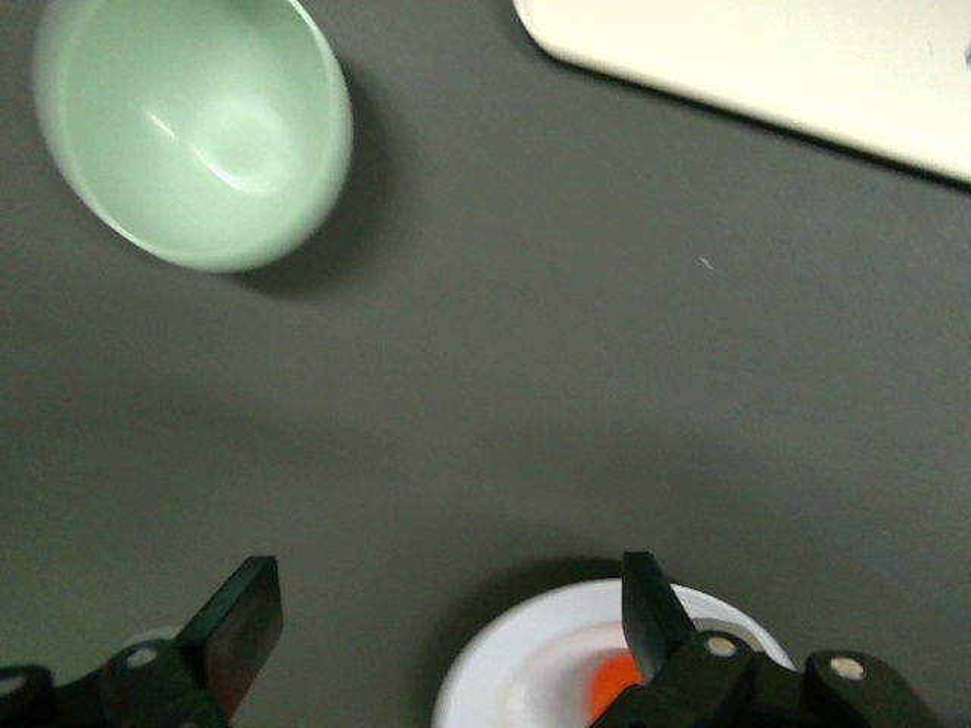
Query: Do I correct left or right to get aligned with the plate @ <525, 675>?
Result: Right
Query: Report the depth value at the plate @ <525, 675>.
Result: Approx. 359mm
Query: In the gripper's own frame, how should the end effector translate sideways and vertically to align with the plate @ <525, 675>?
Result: 32mm right, 142mm down
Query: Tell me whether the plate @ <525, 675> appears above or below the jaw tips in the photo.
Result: Below
